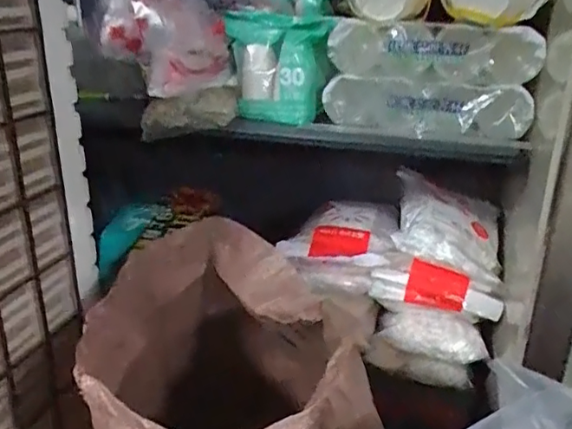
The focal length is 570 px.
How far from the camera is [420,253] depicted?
33.79 inches

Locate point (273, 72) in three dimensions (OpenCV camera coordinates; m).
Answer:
(-0.018, -0.202, 0.806)

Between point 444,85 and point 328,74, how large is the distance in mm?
179

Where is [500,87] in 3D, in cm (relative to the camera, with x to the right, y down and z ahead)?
(28.7, -17.0, 76.2)

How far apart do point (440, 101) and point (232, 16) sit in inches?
13.58

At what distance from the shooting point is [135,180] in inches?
38.47

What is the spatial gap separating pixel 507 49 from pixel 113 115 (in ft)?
2.216

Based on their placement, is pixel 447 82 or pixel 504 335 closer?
pixel 447 82

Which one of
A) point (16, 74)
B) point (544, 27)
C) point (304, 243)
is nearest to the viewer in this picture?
point (16, 74)

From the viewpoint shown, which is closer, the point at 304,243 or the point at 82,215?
the point at 82,215

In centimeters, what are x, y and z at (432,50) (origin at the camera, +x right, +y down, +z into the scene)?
(19.5, -21.8, 75.7)

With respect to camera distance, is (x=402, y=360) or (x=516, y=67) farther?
(x=402, y=360)

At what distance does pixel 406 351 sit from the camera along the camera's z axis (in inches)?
36.19

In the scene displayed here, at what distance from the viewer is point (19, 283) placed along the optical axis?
0.651 metres

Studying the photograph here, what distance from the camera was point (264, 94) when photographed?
812 mm

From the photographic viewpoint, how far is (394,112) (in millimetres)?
803

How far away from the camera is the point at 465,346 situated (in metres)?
0.883

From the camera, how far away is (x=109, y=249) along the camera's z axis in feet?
3.285

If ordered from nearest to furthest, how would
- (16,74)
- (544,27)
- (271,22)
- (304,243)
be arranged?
1. (16,74)
2. (544,27)
3. (271,22)
4. (304,243)

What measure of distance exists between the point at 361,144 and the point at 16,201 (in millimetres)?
448

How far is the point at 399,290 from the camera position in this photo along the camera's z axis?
89.7 cm

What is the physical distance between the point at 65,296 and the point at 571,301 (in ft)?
1.968

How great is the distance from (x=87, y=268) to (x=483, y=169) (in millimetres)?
669
